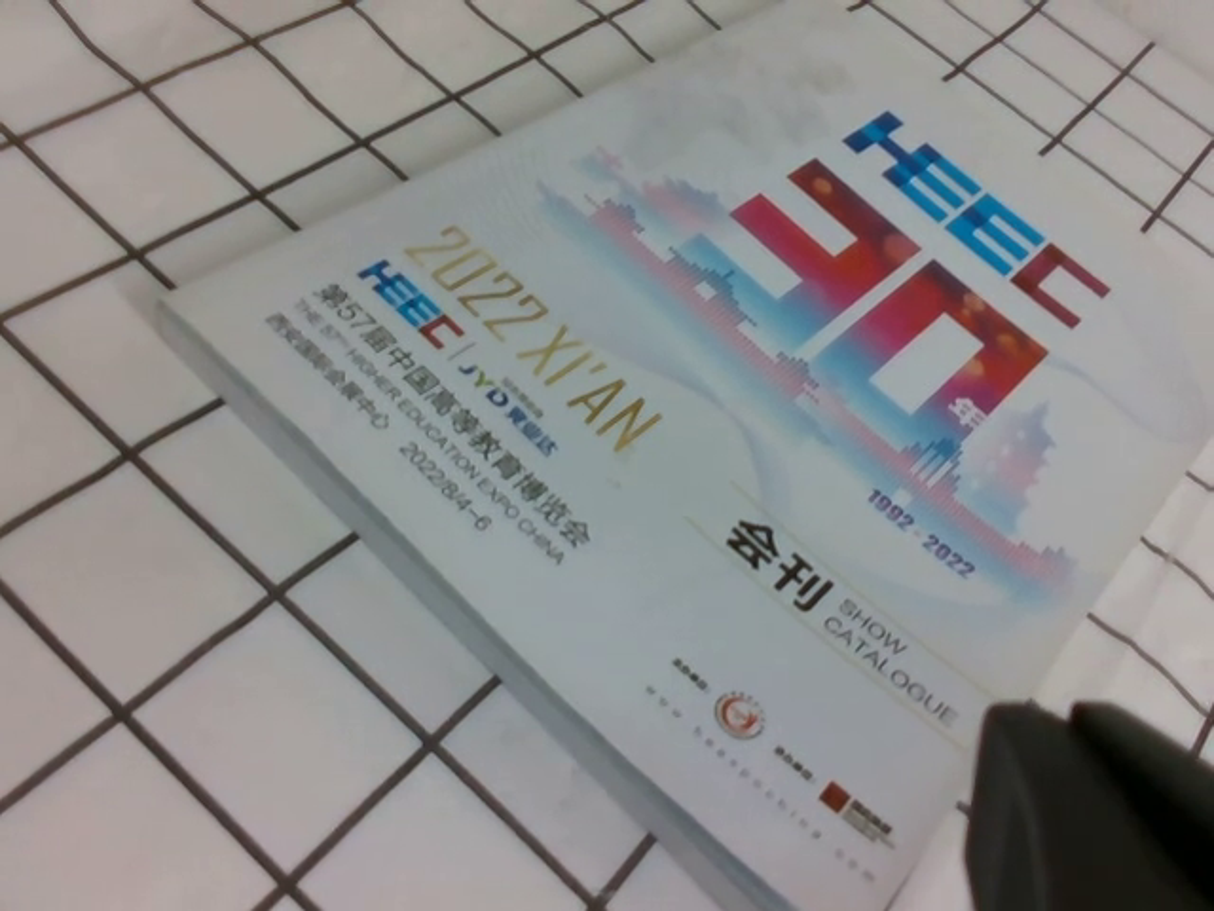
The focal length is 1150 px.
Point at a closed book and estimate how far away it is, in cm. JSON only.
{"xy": [664, 399], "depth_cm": 31.0}
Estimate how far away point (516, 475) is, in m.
0.282
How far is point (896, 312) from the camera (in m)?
0.358
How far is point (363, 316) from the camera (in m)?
0.295
